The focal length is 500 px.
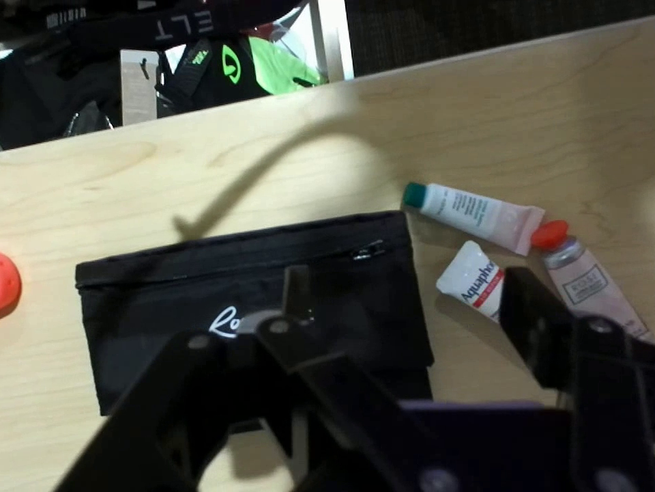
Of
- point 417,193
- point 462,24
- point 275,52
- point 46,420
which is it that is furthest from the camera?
point 462,24

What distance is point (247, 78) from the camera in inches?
17.34

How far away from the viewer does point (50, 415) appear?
28.4 cm

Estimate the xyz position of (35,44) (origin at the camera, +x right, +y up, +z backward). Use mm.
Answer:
(-264, 182, -449)

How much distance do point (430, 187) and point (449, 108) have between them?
0.138ft

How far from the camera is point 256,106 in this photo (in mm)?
255

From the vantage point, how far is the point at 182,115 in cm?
25.9

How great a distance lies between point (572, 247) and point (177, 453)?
0.213 meters

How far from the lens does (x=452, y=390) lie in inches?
10.47

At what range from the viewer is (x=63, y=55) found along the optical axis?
449mm

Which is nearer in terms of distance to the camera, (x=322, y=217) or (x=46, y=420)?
(x=322, y=217)

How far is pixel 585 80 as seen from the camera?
0.805 ft

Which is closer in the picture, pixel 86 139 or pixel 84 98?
pixel 86 139

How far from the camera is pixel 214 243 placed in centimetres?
24.5

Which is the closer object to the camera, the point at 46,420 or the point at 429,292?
the point at 429,292

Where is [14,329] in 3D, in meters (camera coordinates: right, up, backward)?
(-0.176, -0.047, -0.279)

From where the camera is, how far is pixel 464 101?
0.249 m

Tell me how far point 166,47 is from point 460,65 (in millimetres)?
295

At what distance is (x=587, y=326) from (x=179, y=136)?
0.689 feet

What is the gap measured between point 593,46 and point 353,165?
0.128 metres

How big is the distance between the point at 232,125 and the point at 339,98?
57 millimetres

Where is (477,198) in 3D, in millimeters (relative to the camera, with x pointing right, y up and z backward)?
(72, 23, -244)

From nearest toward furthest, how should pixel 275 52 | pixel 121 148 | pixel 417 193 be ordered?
pixel 417 193 < pixel 121 148 < pixel 275 52
